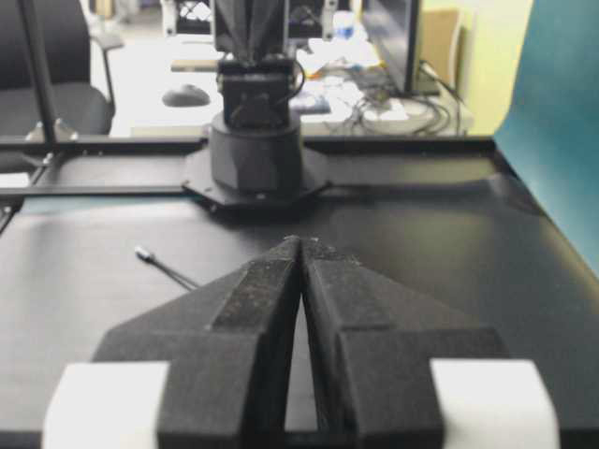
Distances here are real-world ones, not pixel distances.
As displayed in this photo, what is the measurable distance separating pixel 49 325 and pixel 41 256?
0.342 feet

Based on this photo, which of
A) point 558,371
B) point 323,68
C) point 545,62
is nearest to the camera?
point 558,371

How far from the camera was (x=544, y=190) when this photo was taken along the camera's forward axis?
2.195 feet

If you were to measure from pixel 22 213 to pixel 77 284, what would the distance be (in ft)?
0.483

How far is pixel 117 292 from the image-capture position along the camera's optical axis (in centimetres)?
53.5

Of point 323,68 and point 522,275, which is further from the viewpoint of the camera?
point 323,68

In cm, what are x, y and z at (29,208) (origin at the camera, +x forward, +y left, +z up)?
(64.7, 28.4, 2.7)

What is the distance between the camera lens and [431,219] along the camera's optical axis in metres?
0.672

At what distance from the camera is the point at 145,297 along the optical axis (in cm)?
53.0

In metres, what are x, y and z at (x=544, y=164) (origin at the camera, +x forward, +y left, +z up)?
(0.668, -0.273, 0.076)

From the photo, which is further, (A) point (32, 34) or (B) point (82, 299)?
(A) point (32, 34)

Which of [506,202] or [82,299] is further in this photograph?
[506,202]

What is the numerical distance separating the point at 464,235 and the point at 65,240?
40.8 cm

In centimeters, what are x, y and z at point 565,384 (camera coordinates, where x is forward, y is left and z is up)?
(46.0, -20.4, -11.5)

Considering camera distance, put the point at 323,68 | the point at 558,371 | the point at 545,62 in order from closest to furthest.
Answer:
the point at 558,371
the point at 545,62
the point at 323,68

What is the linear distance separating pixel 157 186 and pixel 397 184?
11.19 inches

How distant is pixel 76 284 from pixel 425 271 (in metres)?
0.322

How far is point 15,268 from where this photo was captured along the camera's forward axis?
1.818ft

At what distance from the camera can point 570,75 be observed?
606mm

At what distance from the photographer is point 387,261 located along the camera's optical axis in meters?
0.592

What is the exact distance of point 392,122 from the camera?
1036 mm

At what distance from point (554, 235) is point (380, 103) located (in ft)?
1.749

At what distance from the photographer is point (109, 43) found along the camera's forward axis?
2.040 m
